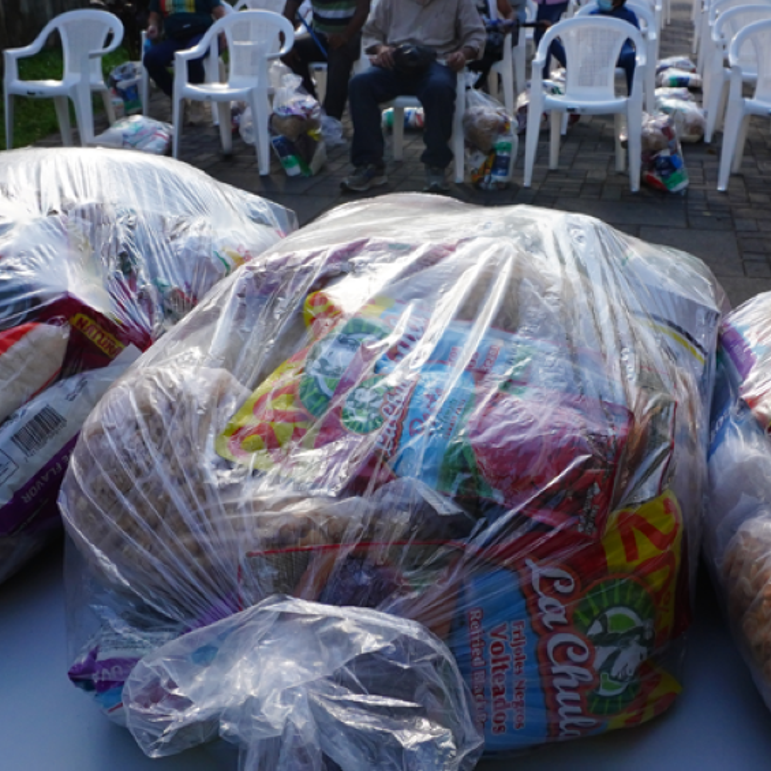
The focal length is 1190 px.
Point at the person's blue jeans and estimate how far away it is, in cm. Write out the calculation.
Location: (392, 88)
Edges: (352, 119), (453, 104)
Apparent size = √((453 − 352)² + (119 − 104)²) = 102 px
Real size ≈ 41.7 cm
Depth = focal length × real size ÷ apparent size = 1190 × 41.7 ÷ 102 = 486.5 cm
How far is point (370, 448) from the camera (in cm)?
210.7
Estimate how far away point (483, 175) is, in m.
4.864
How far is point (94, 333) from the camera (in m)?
2.469
